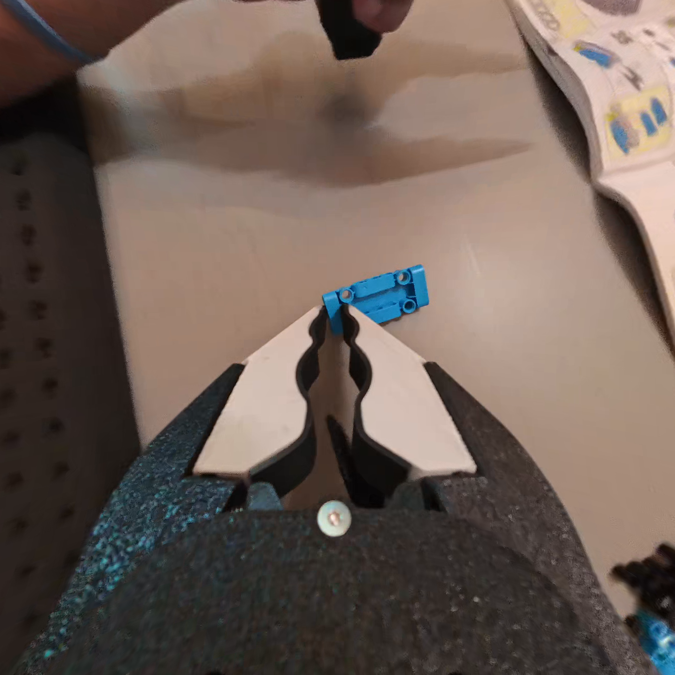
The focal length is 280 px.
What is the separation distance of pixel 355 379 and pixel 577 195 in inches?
7.14

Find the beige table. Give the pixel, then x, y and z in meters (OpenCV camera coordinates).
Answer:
[219,255], at (-0.073, -0.051, 0.176)

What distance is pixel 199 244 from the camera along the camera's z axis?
177mm

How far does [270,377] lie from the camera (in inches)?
3.51

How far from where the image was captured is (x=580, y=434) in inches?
6.14

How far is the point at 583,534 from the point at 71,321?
297 millimetres

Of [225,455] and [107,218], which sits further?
[107,218]

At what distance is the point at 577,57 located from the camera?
0.543ft

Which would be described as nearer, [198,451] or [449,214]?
[198,451]

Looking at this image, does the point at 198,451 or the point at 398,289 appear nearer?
the point at 198,451

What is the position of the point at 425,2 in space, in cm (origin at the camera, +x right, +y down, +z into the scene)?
(5.9, -22.5, 19.0)

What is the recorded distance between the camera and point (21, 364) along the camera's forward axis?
0.490ft

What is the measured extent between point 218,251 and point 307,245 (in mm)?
56

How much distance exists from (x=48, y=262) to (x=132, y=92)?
13.1 centimetres

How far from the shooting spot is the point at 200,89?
0.190 m

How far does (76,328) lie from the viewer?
0.154 meters

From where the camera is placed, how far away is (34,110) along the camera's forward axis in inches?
6.63

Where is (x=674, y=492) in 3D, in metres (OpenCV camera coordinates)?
(0.179, 0.082, 0.151)
